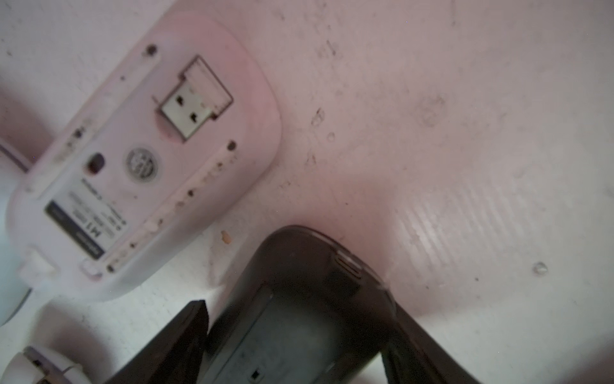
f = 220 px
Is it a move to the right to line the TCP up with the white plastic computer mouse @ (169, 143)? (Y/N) N
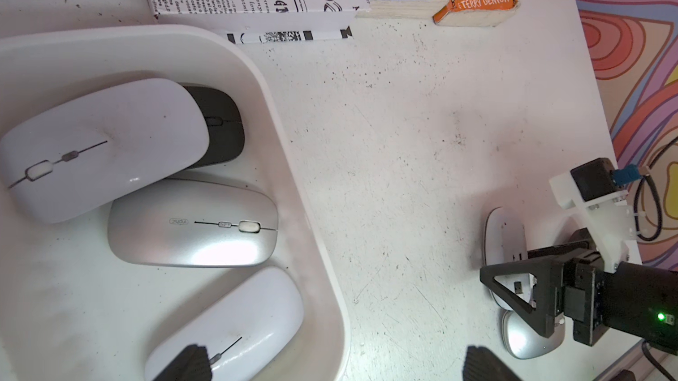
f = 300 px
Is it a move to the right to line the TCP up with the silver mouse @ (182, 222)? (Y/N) N
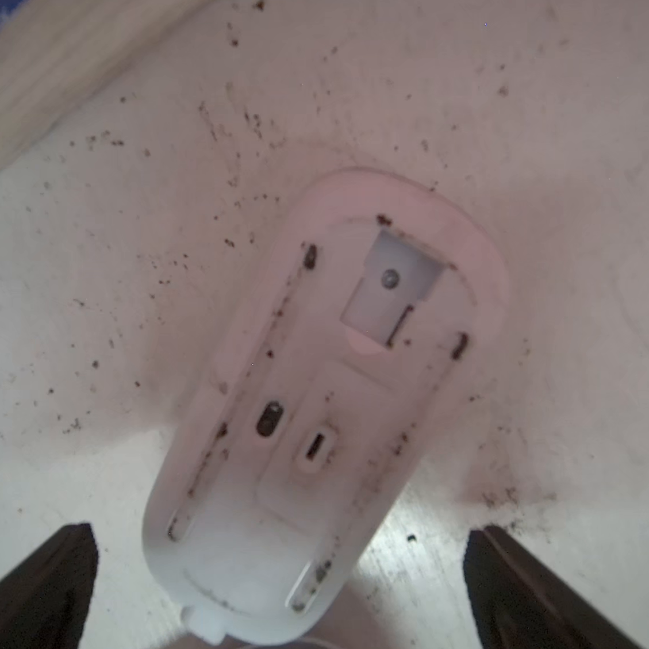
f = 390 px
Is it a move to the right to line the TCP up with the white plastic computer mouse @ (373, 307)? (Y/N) Y
